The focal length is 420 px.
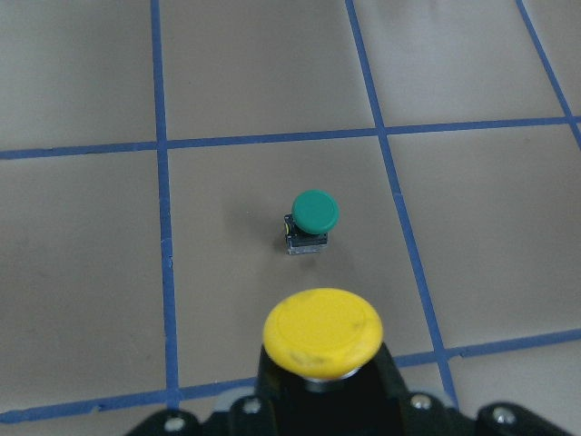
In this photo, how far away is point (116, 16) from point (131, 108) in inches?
5.08

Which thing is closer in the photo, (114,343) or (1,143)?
(114,343)

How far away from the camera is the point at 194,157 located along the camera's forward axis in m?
0.433

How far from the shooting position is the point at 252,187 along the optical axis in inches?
16.84

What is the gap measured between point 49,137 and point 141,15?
0.182 metres

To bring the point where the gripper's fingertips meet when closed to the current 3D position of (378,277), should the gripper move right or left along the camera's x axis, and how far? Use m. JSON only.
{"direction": "right", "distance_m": 0.069}

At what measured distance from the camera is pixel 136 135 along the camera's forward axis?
0.435 metres

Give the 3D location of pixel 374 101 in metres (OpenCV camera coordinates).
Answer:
(0.091, -0.131, 0.482)

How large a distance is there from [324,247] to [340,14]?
0.305 m

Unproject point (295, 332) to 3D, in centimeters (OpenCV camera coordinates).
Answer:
(0.0, 4.1, 14.6)

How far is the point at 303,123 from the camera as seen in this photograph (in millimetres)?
461

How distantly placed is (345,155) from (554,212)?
0.234 meters

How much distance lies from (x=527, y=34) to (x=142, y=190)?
517 millimetres

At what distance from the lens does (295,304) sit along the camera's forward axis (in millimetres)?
159

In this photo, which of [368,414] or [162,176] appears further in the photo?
[162,176]

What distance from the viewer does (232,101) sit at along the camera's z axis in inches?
18.21

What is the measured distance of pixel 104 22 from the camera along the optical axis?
0.483 meters

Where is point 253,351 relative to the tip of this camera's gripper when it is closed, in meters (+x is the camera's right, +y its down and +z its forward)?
(-0.048, 0.061, 0.211)

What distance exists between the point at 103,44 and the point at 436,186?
40.3cm

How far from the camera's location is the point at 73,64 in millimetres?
459

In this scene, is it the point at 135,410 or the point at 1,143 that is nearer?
the point at 135,410

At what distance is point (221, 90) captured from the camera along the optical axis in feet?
1.529

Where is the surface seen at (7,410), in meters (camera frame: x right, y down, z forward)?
(-0.232, 0.157, 0.335)

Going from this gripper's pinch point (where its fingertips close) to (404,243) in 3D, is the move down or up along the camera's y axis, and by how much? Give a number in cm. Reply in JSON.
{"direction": "up", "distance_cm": 3.1}

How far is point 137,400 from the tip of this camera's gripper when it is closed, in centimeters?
25.3

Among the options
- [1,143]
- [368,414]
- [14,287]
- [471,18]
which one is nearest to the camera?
[368,414]

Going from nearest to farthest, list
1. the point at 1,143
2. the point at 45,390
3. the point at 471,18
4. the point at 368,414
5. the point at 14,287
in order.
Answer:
the point at 368,414, the point at 45,390, the point at 14,287, the point at 1,143, the point at 471,18
